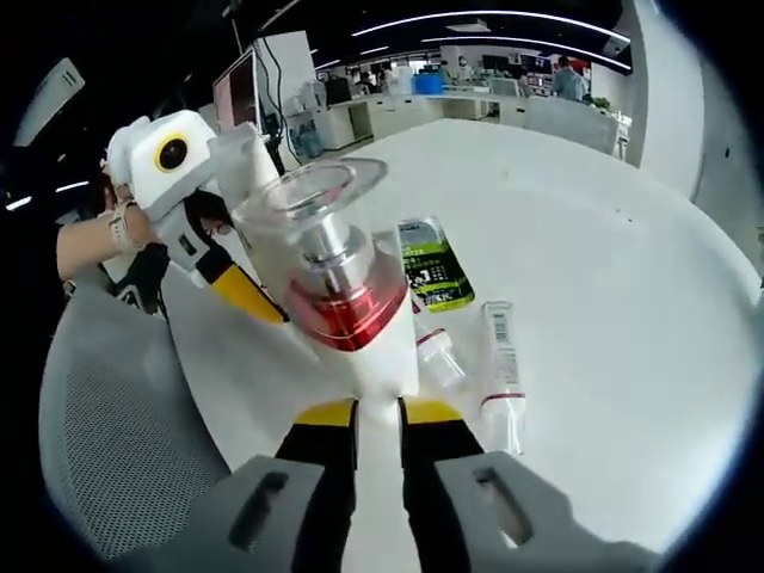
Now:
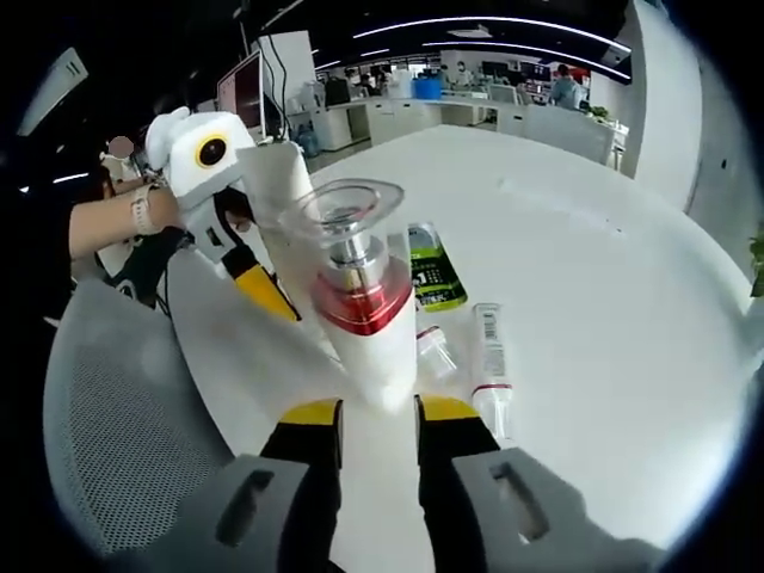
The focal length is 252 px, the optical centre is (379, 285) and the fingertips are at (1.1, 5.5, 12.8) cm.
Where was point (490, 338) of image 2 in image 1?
[501, 341]
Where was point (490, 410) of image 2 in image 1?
[500, 421]
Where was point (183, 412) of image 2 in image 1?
[180, 420]
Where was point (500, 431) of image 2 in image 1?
[513, 445]
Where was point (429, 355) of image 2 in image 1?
[433, 361]
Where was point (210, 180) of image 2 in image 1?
[176, 185]
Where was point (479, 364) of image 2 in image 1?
[490, 371]
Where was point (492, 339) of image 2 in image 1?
[504, 342]
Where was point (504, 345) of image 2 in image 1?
[516, 348]
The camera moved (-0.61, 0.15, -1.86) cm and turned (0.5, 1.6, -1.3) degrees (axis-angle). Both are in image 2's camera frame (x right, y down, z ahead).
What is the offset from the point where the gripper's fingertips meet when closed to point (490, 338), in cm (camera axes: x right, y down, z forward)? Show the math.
Match in image 1: (501, 341)
Lens distortion: small
Corrected for the turn = (501, 341) rotated by (-0.5, -1.6, 1.3) degrees = (491, 345)
Parallax in y = 345 - 338 = 7 px, too small to triangulate
Estimated depth ≈ 18.1 cm
Right of the camera ≈ 8.6 cm
Down from the camera ≈ 4.2 cm
From the fingertips = (right, down, depth) - fingertips = (8.6, 4.2, 18.1) - (1.1, 5.5, 12.8) = (7.5, -1.3, 5.3) cm
Between the fingers? no
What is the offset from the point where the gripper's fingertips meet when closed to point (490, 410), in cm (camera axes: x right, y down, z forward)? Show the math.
Match in image 1: (500, 421)
Lens distortion: too large to triangulate
Estimated depth ≈ 14.7 cm
Right of the camera ≈ 7.7 cm
Down from the camera ≈ 8.7 cm
From the fingertips = (right, down, depth) - fingertips = (7.7, 8.7, 14.7) - (1.1, 5.5, 12.8) = (6.6, 3.2, 1.9) cm
Between the fingers? no
